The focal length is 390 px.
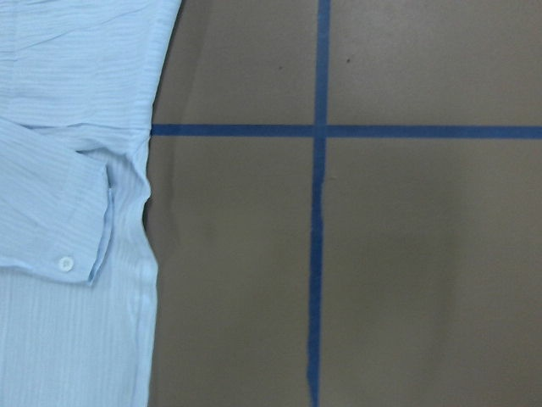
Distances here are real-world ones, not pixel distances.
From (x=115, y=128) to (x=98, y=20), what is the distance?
3.93 inches

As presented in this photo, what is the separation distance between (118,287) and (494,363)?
0.293 metres

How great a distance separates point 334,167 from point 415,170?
0.061 m

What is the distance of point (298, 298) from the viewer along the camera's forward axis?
30.3 cm

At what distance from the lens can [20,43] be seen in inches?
13.53

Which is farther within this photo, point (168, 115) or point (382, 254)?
point (168, 115)

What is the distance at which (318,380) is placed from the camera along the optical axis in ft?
0.975

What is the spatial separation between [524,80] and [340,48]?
0.140 meters

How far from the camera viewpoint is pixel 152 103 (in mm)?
321

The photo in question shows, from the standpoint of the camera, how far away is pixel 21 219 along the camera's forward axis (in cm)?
33.0

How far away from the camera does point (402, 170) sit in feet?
0.985

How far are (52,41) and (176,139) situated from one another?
5.68 inches

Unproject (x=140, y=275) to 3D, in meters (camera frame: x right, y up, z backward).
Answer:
(-0.107, -0.059, -0.316)

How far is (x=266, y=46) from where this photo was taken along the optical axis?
12.56 inches

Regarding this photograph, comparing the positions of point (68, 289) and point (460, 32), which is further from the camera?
point (68, 289)

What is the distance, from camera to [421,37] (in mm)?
305

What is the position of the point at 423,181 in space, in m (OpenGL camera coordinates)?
(0.115, 0.016, -0.298)

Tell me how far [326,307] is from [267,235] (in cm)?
7.2

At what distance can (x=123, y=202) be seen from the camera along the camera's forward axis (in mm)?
319

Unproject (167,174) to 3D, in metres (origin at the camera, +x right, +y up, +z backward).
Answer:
(-0.086, 0.023, -0.322)
